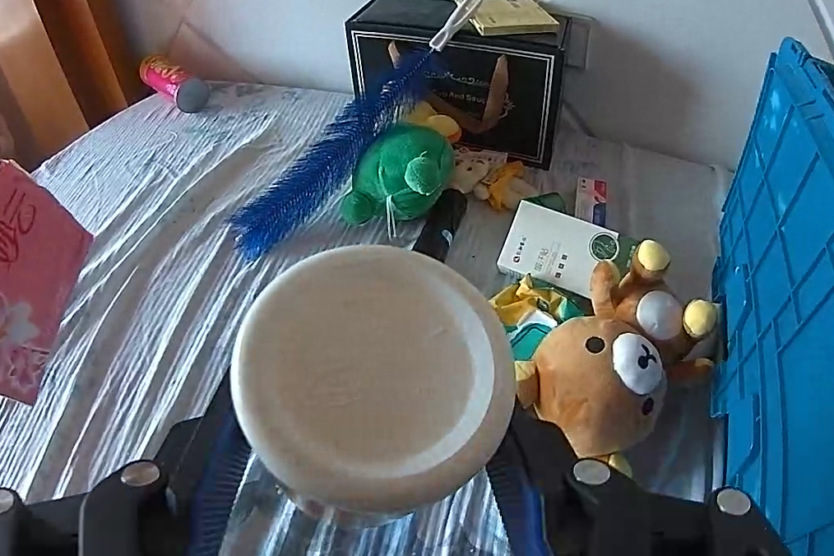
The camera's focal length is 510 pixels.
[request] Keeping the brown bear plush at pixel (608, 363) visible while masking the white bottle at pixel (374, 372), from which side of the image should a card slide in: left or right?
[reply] left
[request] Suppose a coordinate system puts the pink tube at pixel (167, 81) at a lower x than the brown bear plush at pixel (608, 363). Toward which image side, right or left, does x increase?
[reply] right
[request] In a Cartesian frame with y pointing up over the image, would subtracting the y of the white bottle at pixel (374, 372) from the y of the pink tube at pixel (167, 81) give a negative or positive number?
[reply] positive
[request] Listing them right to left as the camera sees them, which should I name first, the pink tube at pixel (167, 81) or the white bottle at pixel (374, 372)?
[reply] the white bottle
